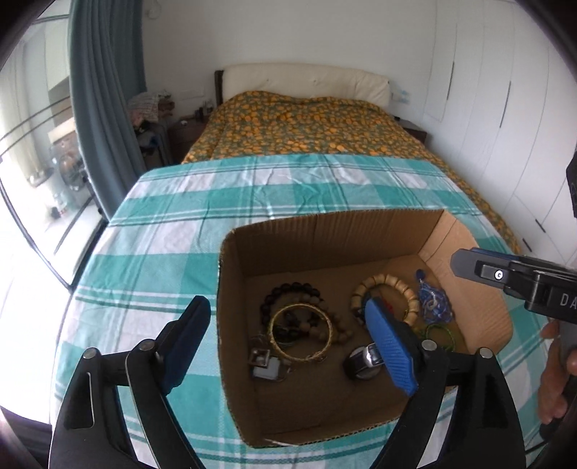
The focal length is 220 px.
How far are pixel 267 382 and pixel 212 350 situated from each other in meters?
0.072

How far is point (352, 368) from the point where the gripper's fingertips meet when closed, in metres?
0.120

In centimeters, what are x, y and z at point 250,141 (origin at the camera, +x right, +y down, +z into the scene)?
(-23.7, -65.1, 137.3)

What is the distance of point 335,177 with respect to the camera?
473 mm

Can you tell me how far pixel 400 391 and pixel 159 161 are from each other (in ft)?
7.542

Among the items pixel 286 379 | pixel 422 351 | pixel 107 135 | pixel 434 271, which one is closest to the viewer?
pixel 422 351

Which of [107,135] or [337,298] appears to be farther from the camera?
[107,135]

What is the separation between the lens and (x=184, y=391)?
0.180 metres

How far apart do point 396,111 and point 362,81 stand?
66.4 centimetres

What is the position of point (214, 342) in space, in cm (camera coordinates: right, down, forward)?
(-8.2, 11.8, 22.5)

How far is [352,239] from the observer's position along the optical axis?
0.263 m

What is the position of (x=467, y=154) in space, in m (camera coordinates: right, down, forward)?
(1.814, -0.849, 1.567)

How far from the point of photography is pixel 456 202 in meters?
0.435

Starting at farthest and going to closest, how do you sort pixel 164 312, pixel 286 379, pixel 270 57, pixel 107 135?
pixel 270 57 > pixel 107 135 > pixel 164 312 > pixel 286 379

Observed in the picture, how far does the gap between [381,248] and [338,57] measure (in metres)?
2.330

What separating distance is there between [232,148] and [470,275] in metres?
1.396

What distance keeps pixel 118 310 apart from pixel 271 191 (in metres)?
0.344

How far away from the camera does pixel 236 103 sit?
1.626 m

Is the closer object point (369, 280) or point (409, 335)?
point (409, 335)

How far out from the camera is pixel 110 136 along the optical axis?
3.451ft

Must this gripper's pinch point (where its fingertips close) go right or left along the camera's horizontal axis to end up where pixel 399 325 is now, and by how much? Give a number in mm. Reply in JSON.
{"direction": "right", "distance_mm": 51}

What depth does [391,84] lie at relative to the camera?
185.4 centimetres

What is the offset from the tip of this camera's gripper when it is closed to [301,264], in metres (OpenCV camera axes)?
(0.019, -0.003, 0.149)

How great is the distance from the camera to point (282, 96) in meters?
1.705

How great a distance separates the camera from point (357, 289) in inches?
10.42

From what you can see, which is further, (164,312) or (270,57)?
(270,57)

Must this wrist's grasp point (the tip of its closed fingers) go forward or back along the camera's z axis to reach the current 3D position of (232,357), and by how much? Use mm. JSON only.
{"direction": "forward", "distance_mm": 29}
